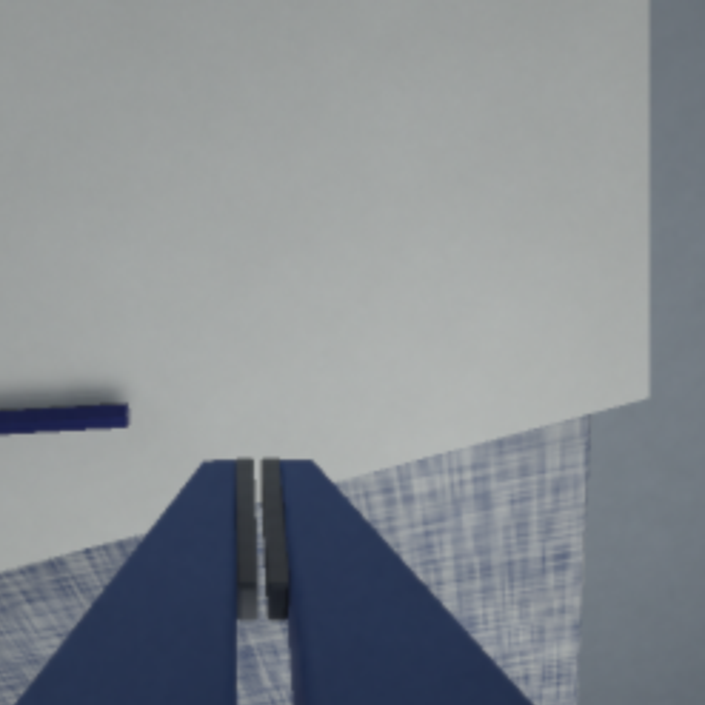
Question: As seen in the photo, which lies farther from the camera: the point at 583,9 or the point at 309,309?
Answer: the point at 309,309

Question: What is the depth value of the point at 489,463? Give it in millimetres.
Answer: 222mm

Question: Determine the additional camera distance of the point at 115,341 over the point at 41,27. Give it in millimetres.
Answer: 39mm

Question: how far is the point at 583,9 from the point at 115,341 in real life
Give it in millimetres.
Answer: 133mm

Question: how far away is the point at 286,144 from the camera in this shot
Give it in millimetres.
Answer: 160mm

